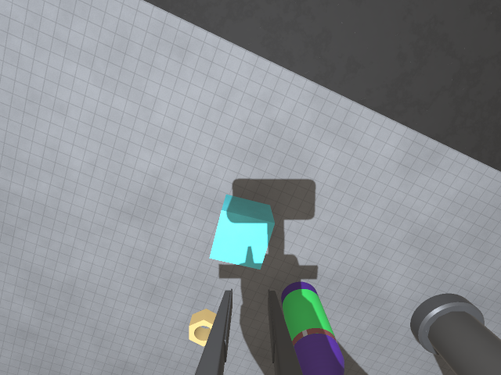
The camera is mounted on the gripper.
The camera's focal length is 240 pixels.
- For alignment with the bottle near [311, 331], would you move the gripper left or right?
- Right.
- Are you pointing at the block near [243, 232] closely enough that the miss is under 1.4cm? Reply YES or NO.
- NO.
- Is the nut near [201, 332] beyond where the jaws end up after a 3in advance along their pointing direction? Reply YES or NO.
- YES.
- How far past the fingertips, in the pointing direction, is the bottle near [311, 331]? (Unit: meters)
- 0.111m.
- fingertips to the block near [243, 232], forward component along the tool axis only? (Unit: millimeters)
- 133mm.
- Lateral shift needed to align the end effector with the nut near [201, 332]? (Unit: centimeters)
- Left: 7.0cm.
